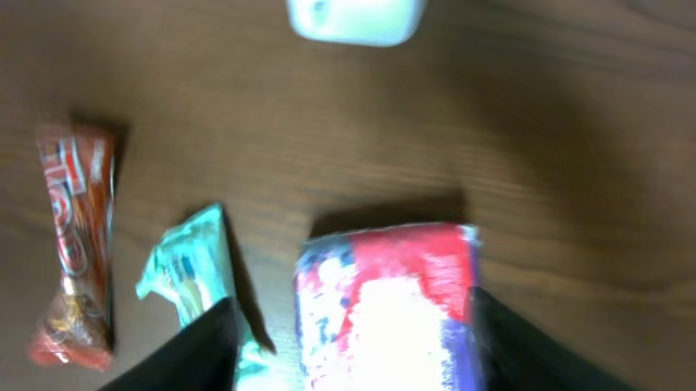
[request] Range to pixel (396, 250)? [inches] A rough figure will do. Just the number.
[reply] 9
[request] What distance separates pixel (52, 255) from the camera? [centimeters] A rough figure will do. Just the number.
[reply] 28
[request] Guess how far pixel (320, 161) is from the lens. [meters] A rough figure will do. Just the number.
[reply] 0.28
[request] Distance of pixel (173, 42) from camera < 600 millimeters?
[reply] Yes.
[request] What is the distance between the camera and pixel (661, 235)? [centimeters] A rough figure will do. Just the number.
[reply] 29
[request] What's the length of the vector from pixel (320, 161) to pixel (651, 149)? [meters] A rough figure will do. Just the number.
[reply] 0.27
